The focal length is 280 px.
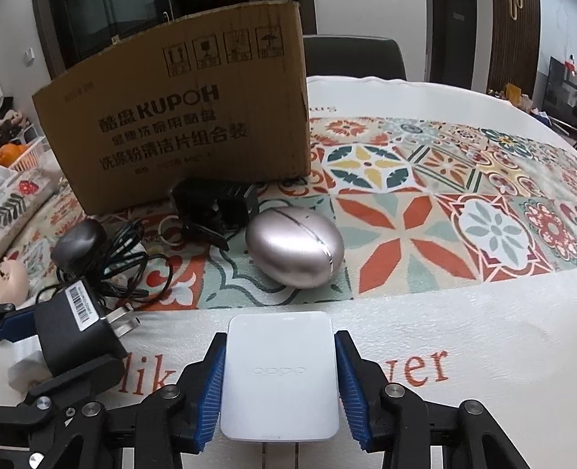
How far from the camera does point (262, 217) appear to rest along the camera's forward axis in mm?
164

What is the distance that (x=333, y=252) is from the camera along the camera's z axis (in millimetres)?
145

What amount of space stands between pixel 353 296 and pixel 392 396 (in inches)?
3.34

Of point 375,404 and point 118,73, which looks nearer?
point 375,404

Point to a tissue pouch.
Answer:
(2, 215)

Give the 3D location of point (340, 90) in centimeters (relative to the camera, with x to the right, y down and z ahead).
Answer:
(10.0, -28.1, 47.5)

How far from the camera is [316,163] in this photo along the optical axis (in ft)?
0.855

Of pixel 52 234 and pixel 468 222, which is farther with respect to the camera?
pixel 52 234

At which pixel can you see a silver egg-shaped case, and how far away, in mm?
[294,245], 146 mm

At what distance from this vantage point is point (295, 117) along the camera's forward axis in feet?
0.631

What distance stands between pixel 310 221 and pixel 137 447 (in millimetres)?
135

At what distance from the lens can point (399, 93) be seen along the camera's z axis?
1.531 feet

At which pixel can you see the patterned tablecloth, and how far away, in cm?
(432, 210), 19.9 cm

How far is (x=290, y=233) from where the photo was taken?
0.151m

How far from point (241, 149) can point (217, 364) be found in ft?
0.542

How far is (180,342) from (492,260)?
8.41 inches

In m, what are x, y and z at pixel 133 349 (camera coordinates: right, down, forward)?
(-0.091, 0.065, 0.134)

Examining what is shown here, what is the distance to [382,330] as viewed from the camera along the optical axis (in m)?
0.133

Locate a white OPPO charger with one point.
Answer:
(281, 375)

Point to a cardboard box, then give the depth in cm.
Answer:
[187, 130], 19.1 cm

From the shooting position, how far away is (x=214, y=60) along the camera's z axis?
0.156 m

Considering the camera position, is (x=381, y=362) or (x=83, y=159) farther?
(x=83, y=159)
